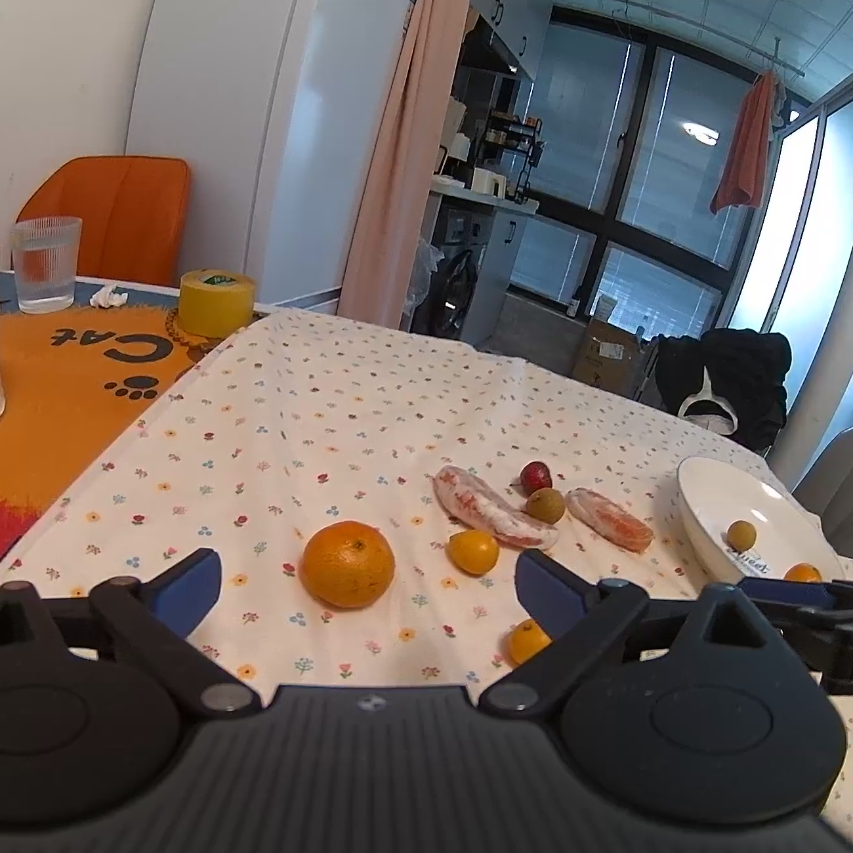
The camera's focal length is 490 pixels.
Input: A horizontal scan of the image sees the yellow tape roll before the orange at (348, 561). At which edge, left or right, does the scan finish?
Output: right
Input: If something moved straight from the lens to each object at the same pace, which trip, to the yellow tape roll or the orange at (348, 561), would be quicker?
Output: the orange
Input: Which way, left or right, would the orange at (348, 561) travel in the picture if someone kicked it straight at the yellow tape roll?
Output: left
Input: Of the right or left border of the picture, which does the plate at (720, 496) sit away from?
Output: left
